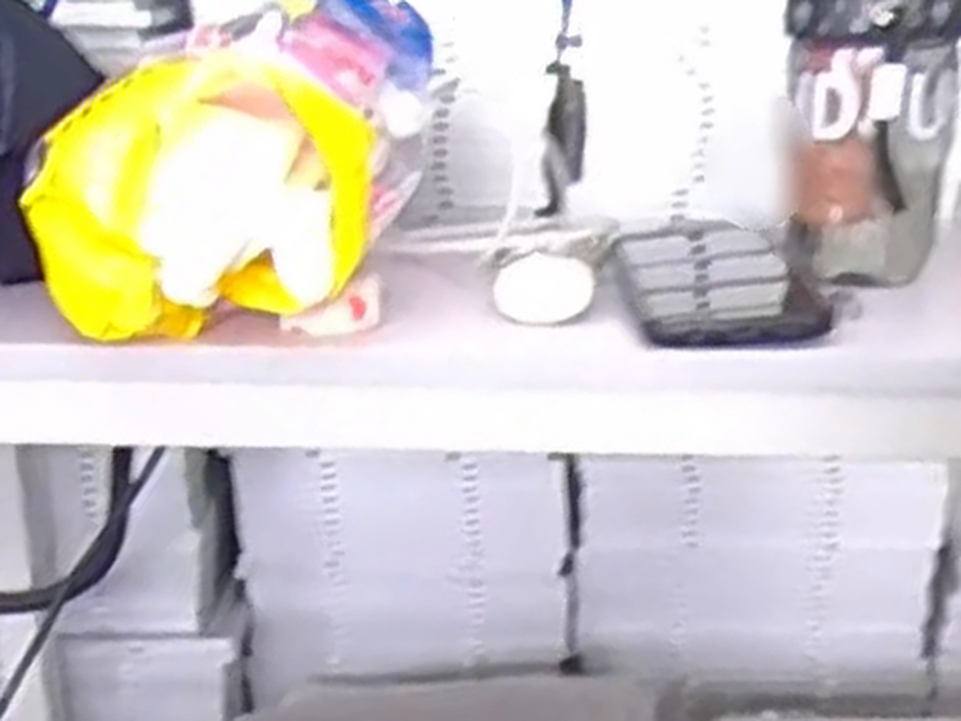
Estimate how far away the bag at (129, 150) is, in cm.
60.1
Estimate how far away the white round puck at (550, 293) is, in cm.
65.6
